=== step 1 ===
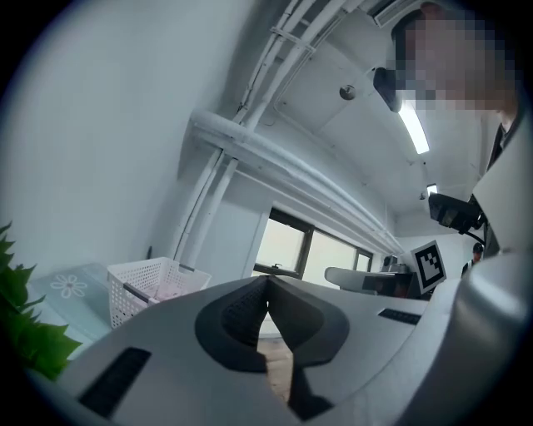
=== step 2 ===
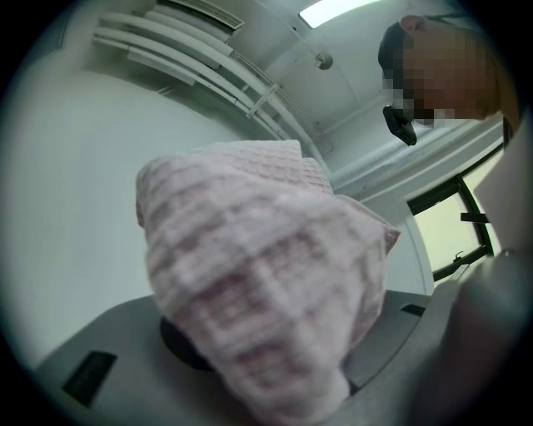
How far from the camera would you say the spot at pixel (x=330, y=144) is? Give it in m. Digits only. 1.56
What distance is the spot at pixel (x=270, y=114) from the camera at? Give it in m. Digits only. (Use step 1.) 1.61
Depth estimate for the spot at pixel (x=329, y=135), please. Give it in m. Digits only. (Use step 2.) 1.63
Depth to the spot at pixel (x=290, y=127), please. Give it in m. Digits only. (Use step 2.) 1.58
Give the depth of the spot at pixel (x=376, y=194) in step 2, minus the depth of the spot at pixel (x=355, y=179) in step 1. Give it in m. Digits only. -1.19
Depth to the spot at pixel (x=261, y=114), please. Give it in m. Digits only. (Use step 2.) 1.10
